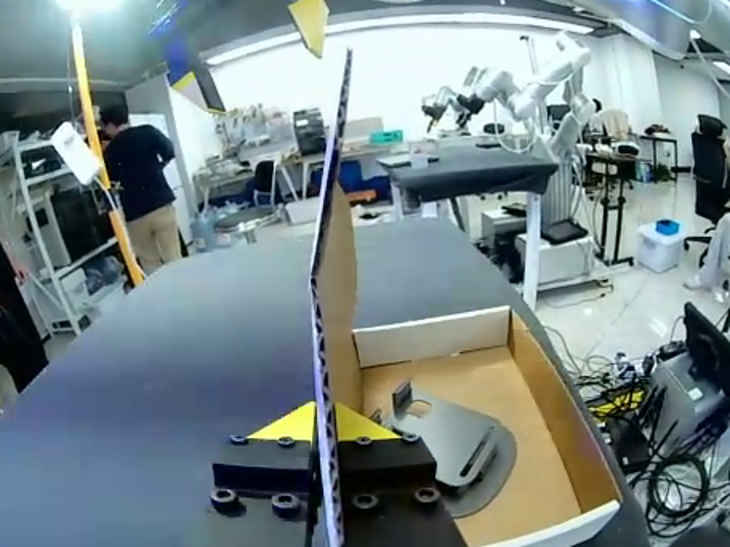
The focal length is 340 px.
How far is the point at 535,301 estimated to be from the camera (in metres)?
1.675

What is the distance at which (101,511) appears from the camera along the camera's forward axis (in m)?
0.147

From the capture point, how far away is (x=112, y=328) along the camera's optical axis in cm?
43.9

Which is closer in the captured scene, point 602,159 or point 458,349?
point 458,349

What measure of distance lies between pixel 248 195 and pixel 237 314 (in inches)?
170.35

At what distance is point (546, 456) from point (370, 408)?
135 mm

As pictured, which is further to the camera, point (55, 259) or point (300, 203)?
point (300, 203)

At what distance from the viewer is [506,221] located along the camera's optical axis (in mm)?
1947

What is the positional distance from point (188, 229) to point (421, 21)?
4409 mm

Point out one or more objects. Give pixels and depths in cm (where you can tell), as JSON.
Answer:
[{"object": "stand", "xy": [455, 445], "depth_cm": 17.8}, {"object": "lid", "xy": [335, 275]}]

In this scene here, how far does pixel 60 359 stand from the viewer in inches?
14.24

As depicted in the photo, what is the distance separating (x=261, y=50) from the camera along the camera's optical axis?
398.6 centimetres

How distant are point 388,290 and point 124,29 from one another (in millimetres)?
4399

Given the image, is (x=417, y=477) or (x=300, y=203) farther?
(x=300, y=203)

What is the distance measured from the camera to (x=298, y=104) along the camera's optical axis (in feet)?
14.264

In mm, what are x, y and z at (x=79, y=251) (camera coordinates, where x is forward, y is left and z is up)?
(2266, 2574, 223)

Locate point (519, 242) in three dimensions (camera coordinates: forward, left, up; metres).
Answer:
(1.669, -0.826, 0.168)

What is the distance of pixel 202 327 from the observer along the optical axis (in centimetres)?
40.5
